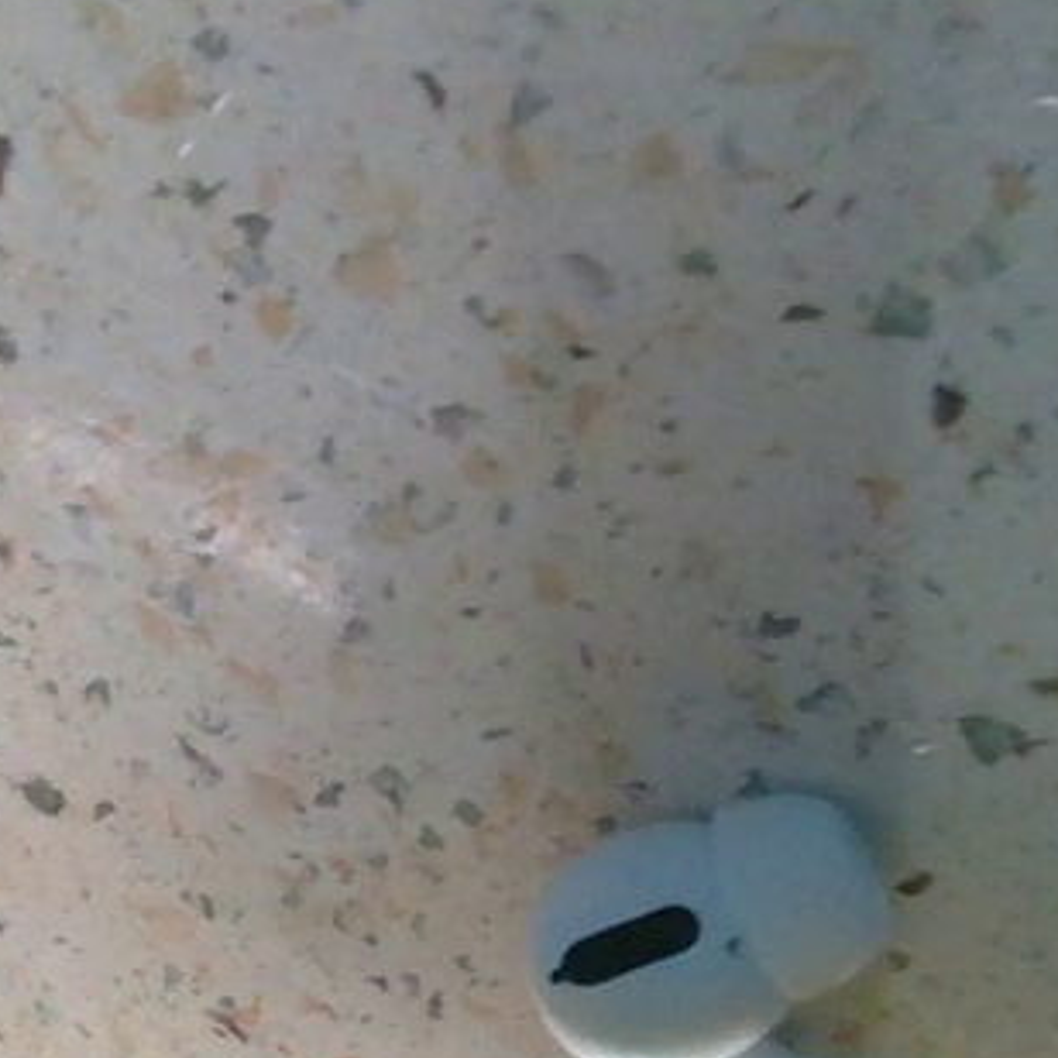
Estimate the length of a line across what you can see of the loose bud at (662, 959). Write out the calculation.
Physical span ≈ 2.5 cm
Opposite edges: (535, 982), (891, 920)
Apparent span = sqrt((891 - 535)^2 + (982 - 920)^2) = 361 px
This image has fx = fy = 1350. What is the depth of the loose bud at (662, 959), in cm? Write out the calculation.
Depth = focal length * physical span / apparent span = 1350 * 2.5 / 361 = 9.3 cm
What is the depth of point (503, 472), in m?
0.084
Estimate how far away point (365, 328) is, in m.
0.082
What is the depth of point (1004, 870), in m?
0.085
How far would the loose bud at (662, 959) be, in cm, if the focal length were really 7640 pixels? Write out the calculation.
Depth = focal length * physical span / apparent span = 7640 * 2.5 / 361 = 52.9 cm
